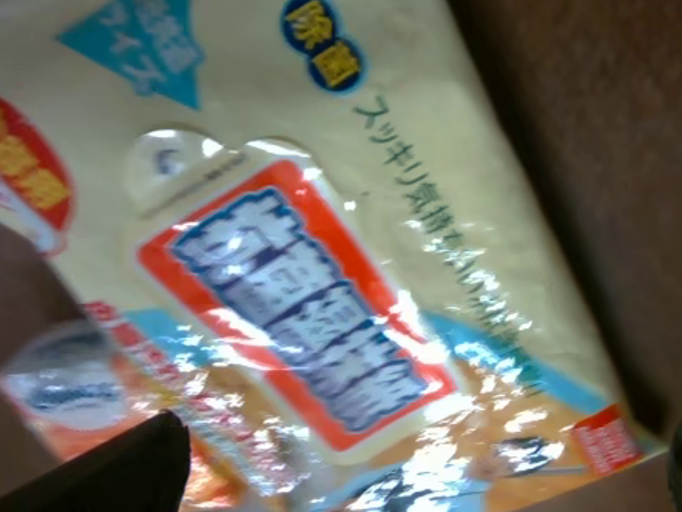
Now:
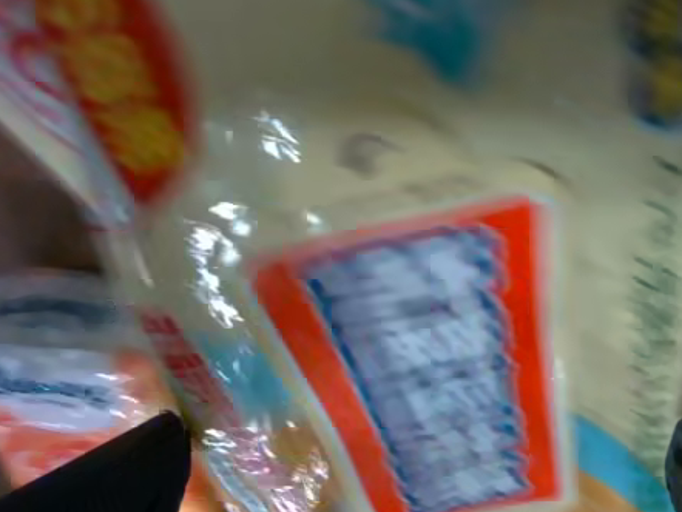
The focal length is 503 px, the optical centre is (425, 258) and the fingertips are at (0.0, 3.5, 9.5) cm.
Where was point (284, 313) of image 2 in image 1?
[179, 287]
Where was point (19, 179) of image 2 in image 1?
[30, 262]
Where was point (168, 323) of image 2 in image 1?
[109, 311]
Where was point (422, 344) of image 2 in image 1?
[285, 287]
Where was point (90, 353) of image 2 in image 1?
[94, 362]
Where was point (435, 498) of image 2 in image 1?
[365, 415]
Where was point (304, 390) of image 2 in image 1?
[224, 347]
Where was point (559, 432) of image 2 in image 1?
[422, 330]
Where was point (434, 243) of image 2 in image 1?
[247, 208]
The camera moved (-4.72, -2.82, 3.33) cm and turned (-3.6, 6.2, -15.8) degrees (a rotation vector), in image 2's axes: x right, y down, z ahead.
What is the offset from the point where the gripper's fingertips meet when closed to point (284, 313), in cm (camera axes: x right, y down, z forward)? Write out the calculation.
Match in image 1: (179, 287)
Lens distortion: small
Without the rotation = (179, 287) rotated by (3.6, -6.2, 15.8) degrees = (113, 176)
Parallax in x = 113 - 284 = -171 px
Pixels from centre = 113 - 425 = -312 px
Depth = (focal length * move right - pixels from centre * move ahead) / parallax = (503 * (-4.72) - (-312) * 3.33) / (-171) = (-2374.16 - (-1038.96)) / (-171) = -1335.2 / (-171) = 7.8 cm
Right of the camera = (x - centre x) * depth / focal length = (284 - 425) * 7.8 / 503 = -2.2 cm
Down from the camera = (y - centre y) * depth / focal length = (313 - 258) * 7.8 / 503 = 0.9 cm
Offset = (right, down, depth) - fingertips = (-2.2, 0.9, 7.8) - (0.0, 3.5, 9.5) = (-2.2, -2.6, -1.7) cm
Would the fingertips close on that exact spot? no
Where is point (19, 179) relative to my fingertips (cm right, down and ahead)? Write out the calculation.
Match in image 1: (30, 262)
Lens distortion: small
Without the rotation = (30, 262) rotated by (3.6, -6.2, 15.8) degrees = (-50, 102)
Parallax in y = 102 - 179 = -77 px
Pixels from centre = 102 - 258 = -156 px
Depth = (focal length * move down - pixels from centre * move ahead) / parallax = (503 * (-2.82) - (-156) * 3.33) / (-77) = (-1418.46 - (-519.48)) / (-77) = -898.98 / (-77) = 11.7 cm
Right of the camera ≈ -9.6 cm
Down from the camera ≈ -1.9 cm
Offset = (right, down, depth) - fingertips = (-9.6, -1.9, 11.7) - (0.0, 3.5, 9.5) = (-9.6, -5.4, 2.2) cm
Would the fingertips close on that exact spot? no
